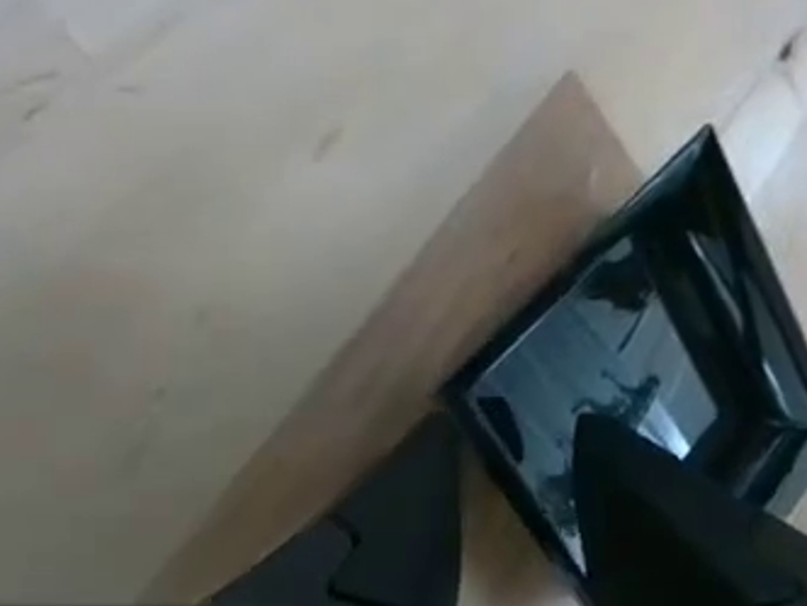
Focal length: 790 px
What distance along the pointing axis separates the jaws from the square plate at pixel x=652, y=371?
around 18 millimetres

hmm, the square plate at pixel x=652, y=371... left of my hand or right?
right

